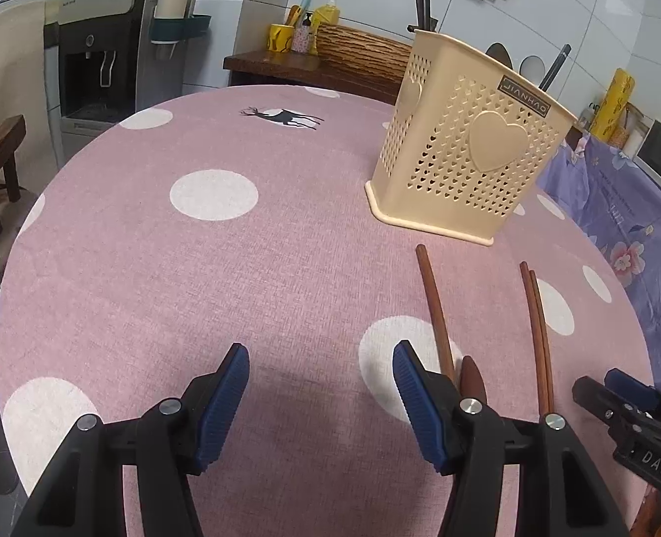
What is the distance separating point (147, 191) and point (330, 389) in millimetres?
194

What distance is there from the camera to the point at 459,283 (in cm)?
21.9

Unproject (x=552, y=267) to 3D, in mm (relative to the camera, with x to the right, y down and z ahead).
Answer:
(262, -1, 290)

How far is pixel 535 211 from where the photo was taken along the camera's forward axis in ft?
1.293

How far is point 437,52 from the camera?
149mm

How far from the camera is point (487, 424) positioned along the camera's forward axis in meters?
0.067

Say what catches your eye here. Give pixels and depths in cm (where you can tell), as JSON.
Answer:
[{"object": "woven basin", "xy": [360, 48], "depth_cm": 63.5}, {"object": "cream perforated utensil holder", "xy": [469, 145], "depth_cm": 19.3}, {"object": "round table", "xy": [220, 259], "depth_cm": 17.5}, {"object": "water dispenser", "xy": [97, 60]}, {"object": "brown wooden spoon", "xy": [439, 313], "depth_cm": 18.5}]

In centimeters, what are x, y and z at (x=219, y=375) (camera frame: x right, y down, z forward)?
(-3.6, 3.5, 9.1)

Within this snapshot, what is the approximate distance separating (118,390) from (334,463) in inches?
4.04

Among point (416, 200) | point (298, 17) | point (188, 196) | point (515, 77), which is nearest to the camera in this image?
point (515, 77)

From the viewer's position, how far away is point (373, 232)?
232 millimetres

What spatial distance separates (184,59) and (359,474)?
104.4 cm

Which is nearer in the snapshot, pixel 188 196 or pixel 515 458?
pixel 515 458

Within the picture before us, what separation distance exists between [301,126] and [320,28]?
60.5 cm

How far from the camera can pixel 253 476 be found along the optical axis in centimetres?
10.0

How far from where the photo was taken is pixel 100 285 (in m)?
0.137

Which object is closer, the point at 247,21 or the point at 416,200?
the point at 416,200

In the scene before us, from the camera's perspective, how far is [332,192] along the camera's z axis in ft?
0.846
